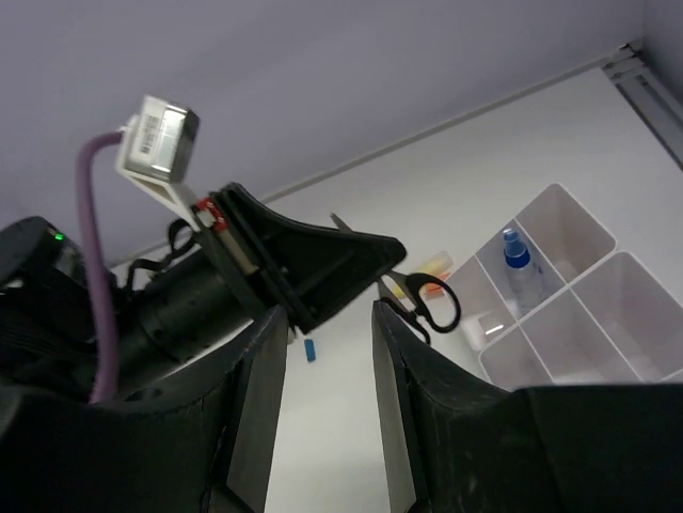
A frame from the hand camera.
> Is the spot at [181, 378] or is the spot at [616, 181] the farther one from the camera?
The spot at [616, 181] is deeper.
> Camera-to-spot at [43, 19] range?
Approximately 61.3 cm.
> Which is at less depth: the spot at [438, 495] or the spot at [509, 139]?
The nearer one is the spot at [438, 495].
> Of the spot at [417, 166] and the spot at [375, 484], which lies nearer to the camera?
Closer: the spot at [375, 484]
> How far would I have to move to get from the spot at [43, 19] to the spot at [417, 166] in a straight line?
~60.4 cm
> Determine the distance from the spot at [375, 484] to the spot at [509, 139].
Close to 51.2 cm.
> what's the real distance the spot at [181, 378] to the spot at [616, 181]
Around 58.0 cm, point to point.
